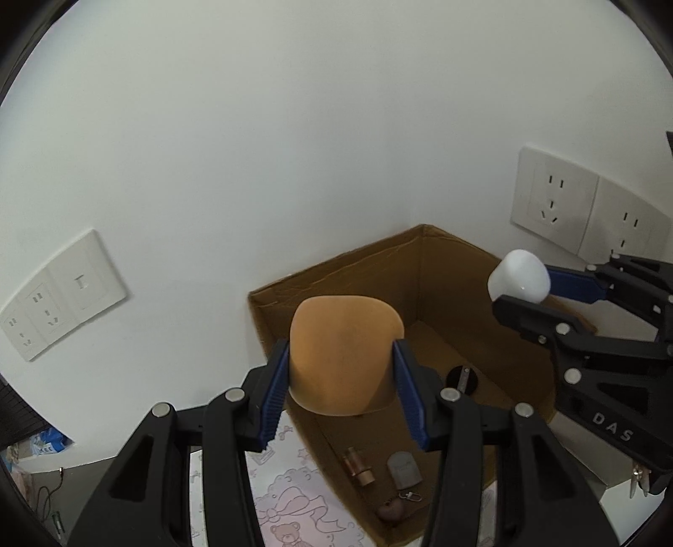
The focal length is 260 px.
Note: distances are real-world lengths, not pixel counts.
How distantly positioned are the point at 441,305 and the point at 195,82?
450mm

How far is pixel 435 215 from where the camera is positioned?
346 millimetres

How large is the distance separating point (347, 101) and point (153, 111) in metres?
0.208

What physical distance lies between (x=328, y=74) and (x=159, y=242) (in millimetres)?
254

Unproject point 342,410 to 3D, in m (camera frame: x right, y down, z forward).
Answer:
(0.000, 0.054, 0.095)

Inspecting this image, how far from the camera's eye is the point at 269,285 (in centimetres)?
29.6

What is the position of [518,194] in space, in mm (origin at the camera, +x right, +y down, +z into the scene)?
(182, -87, 212)

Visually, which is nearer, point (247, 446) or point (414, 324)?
point (247, 446)

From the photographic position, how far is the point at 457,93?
0.703 feet

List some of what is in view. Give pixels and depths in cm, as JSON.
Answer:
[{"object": "copper-coloured cylinder", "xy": [359, 467], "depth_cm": 27.0}]

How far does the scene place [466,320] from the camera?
0.362 m

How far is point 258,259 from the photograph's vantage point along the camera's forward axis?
0.289 metres

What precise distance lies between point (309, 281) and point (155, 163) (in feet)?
0.751

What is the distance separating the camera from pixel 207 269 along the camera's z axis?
259 millimetres

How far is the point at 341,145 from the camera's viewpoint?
0.894 feet

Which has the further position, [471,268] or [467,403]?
[471,268]

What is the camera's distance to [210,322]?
0.291 meters
